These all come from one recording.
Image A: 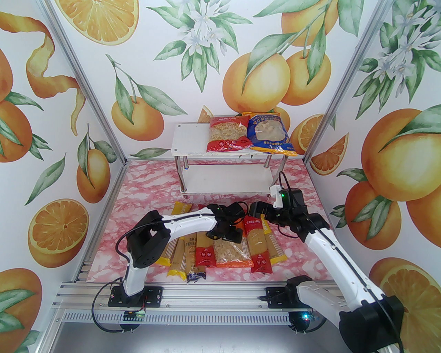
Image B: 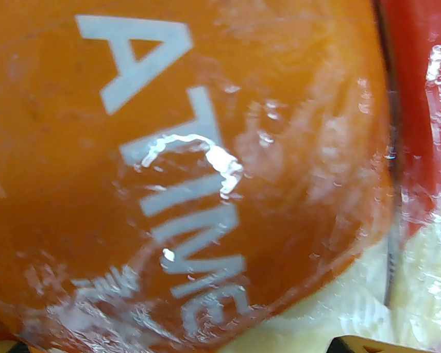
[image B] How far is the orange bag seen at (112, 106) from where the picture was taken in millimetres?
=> Along the camera's viewing axis, the orange bag seen at (112, 106) is 60 mm out.
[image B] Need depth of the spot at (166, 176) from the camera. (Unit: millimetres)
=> The distance from the camera to the spot at (166, 176) comes out to 68 mm.
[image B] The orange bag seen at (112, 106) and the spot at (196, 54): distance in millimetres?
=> Straight-line distance, the orange bag seen at (112, 106) to the spot at (196, 54): 18 mm.
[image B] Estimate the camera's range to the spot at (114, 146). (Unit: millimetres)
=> Measured from the camera, the spot at (114, 146) is 63 mm away.
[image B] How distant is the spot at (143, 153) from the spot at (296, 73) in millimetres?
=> The vector from the spot at (296, 73) to the spot at (143, 153) has a length of 35 mm.
